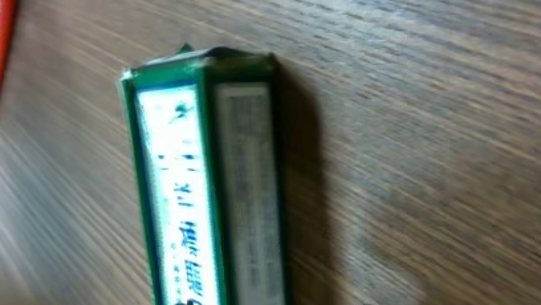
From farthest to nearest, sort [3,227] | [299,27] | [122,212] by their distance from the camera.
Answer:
[3,227] → [122,212] → [299,27]

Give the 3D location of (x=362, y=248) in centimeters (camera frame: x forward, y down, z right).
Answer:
(10.6, 2.4, 2.3)

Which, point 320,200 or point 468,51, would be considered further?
point 320,200

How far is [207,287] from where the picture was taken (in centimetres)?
10.8

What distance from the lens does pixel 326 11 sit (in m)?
0.102

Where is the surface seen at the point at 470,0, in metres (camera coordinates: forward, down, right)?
(0.081, -0.029, 0.038)

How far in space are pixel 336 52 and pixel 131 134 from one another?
58mm

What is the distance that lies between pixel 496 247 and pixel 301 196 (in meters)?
0.049

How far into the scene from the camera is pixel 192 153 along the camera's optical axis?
0.336ft

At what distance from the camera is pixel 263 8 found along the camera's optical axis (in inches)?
4.54

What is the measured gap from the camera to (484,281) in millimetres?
87

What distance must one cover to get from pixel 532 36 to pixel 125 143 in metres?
0.144

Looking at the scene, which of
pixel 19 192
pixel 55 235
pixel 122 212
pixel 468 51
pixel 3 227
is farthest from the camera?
pixel 3 227

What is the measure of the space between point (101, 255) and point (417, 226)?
0.161 metres

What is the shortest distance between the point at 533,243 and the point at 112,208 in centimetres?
16.3

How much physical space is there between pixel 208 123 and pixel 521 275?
72mm

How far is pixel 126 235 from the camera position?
18.5cm

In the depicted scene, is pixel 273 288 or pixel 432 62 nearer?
pixel 432 62

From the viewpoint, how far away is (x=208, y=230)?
10.4 centimetres

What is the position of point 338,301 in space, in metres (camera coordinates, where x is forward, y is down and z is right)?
(0.113, 0.040, 0.018)

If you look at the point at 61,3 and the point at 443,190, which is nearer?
the point at 443,190

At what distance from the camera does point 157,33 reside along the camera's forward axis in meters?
0.148

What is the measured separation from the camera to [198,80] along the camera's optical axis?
0.319 feet
